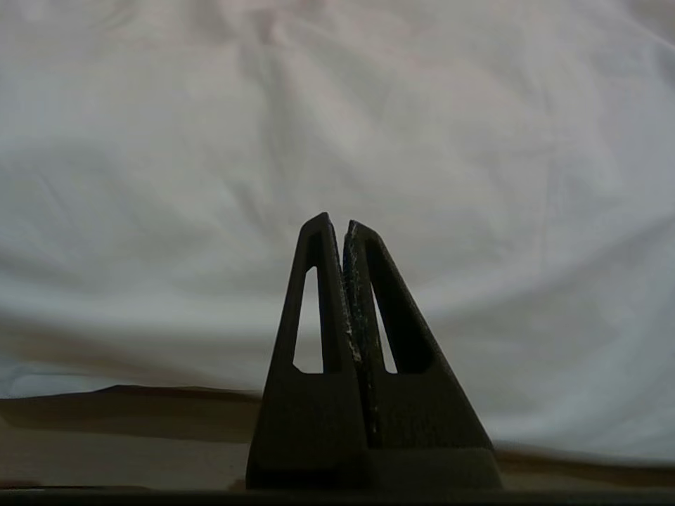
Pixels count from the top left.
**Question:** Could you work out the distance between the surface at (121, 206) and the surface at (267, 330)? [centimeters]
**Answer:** 12.5

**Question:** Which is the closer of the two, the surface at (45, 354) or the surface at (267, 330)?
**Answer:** surface at (267, 330)

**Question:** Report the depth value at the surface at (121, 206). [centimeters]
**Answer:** 28.9

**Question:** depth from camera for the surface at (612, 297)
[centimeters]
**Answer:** 30.7

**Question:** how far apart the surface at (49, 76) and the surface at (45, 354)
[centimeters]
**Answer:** 21.6

